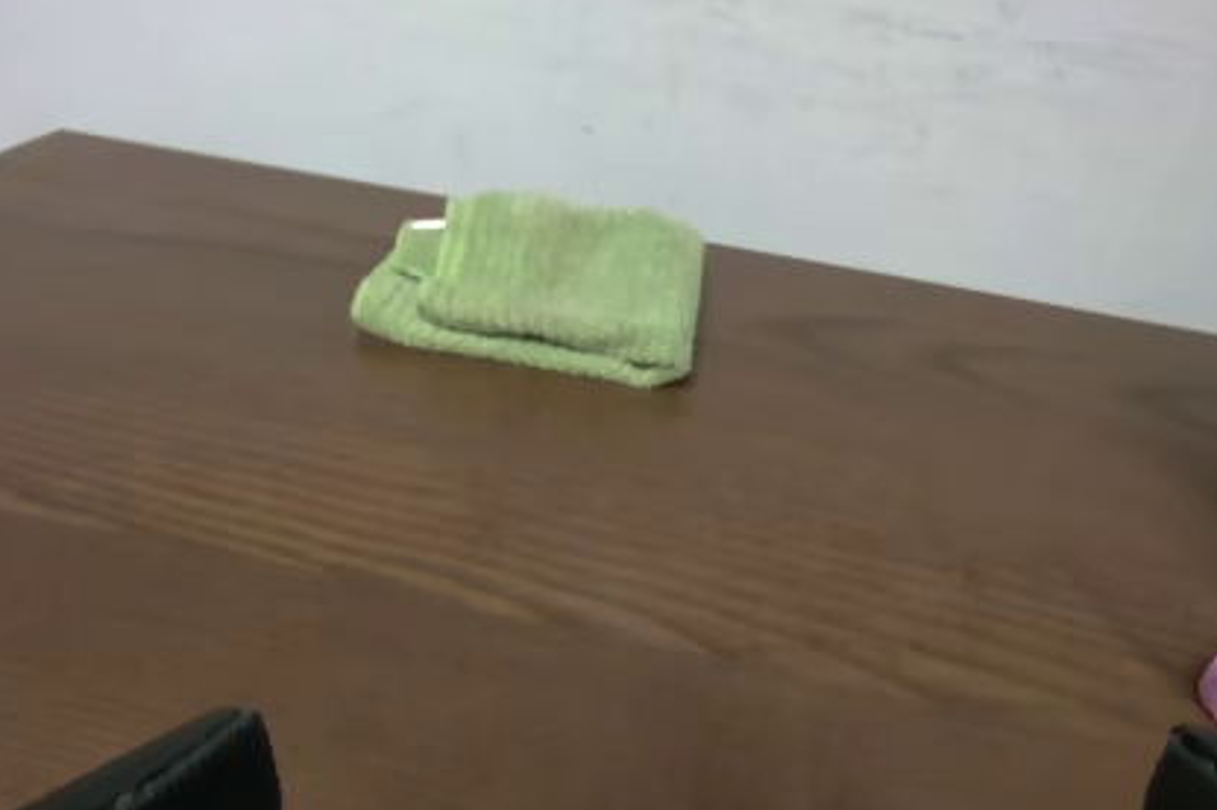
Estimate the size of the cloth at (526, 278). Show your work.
Real span ≈ 15.9 cm
Edge pixels: (391, 254), (695, 308)
Apparent span = √((695 - 391)² + (308 - 254)²) = 309 px
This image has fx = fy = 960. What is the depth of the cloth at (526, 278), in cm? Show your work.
Depth = focal length × real span / apparent span = 960 × 15.9 / 309 = 49.4 cm
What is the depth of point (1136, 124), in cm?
56.3
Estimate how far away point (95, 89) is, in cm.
64.5
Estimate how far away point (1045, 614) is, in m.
0.364
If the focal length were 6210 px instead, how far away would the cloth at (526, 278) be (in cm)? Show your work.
Depth = focal length × real span / apparent span = 6210 × 15.9 / 309 = 319.5 cm
